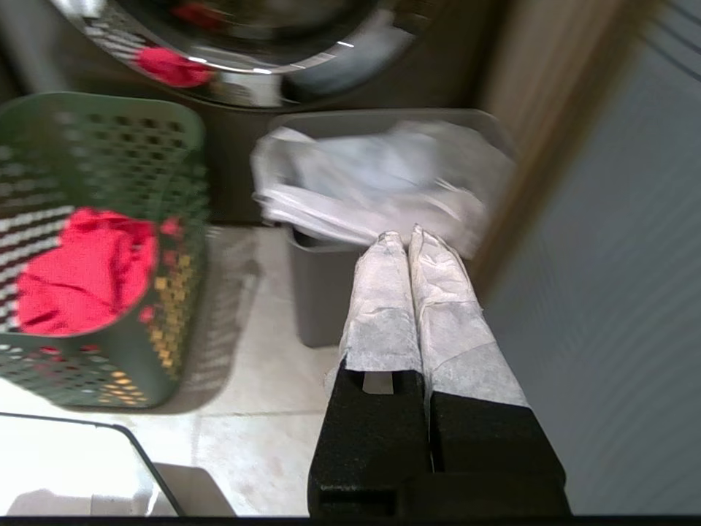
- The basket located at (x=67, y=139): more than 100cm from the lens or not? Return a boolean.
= false
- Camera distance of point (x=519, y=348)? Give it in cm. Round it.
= 46
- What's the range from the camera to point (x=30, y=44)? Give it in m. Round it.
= 0.65
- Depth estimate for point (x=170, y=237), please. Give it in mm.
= 579
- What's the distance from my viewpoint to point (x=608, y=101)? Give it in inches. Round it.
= 13
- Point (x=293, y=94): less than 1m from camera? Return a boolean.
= true
